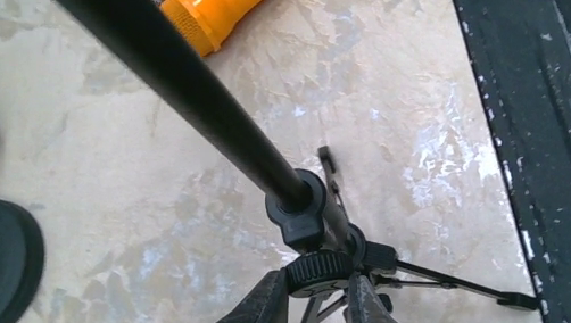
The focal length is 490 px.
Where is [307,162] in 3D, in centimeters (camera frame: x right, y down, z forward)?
(1.6, 0.1, 33.7)

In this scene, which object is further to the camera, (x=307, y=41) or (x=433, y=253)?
(x=307, y=41)

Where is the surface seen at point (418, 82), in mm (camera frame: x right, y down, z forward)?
(92, -54, 336)

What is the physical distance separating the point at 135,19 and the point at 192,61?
1.3cm

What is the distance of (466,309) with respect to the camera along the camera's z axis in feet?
0.88

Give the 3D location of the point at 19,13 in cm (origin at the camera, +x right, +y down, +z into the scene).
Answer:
(-23.3, -13.0, 47.7)

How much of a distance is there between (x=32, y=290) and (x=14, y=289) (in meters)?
0.01

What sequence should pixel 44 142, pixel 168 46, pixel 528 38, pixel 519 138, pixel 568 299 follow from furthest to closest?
pixel 44 142 → pixel 528 38 → pixel 519 138 → pixel 568 299 → pixel 168 46

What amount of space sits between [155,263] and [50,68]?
0.20 meters

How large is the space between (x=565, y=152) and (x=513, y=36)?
90mm

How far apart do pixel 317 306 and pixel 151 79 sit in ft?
0.77

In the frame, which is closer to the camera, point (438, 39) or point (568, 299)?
point (568, 299)

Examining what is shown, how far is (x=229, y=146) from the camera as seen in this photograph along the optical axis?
0.337 feet

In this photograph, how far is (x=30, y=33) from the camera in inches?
18.21

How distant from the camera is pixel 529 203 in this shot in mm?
279

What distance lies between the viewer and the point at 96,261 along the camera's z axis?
0.35 m

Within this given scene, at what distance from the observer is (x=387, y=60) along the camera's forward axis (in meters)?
0.35

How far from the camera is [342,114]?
34.3cm

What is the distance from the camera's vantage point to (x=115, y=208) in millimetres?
367

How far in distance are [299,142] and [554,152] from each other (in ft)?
0.55

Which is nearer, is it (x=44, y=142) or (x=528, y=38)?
(x=528, y=38)

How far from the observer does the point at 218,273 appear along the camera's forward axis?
12.74 inches

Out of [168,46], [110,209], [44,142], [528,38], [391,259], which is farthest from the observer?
[44,142]
